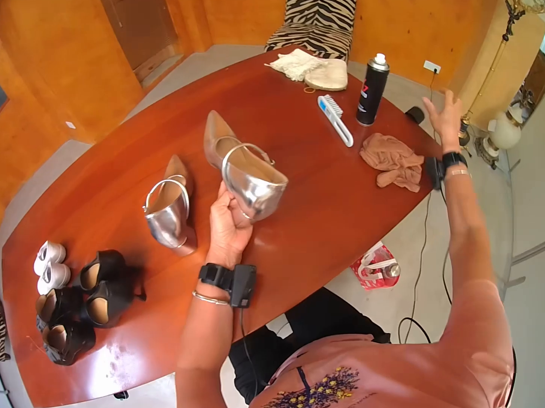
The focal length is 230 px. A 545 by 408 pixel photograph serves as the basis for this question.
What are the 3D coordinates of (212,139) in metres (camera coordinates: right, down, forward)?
(-0.106, -0.112, 0.384)

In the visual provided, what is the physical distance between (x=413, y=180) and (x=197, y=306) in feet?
1.611

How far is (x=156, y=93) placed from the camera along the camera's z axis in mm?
1862

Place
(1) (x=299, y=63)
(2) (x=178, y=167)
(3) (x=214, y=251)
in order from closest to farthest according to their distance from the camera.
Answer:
(3) (x=214, y=251) → (2) (x=178, y=167) → (1) (x=299, y=63)

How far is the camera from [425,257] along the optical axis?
1055 millimetres

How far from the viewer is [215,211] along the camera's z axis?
0.367m

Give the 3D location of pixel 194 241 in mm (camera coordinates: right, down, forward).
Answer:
(-149, 73, 424)

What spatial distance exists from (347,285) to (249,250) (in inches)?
34.38

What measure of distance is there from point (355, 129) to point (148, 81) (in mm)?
2438

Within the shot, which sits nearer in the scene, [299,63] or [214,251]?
[214,251]

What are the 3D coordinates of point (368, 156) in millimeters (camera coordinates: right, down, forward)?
(210, -104, 469)

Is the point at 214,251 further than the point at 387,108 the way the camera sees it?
No

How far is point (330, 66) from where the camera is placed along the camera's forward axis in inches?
24.20

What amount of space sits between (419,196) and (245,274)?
39.1cm

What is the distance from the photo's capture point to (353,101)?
1.965ft

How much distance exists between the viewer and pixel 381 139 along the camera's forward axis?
1.523ft

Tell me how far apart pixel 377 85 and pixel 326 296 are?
1.873 ft

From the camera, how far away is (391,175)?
1.460 feet

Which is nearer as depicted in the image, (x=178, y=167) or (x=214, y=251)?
(x=214, y=251)

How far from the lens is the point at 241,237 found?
1.271 ft

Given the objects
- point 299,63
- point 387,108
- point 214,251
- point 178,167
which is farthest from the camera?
point 299,63

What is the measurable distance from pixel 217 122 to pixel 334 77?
406 mm

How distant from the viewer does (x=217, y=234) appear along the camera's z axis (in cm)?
36.6
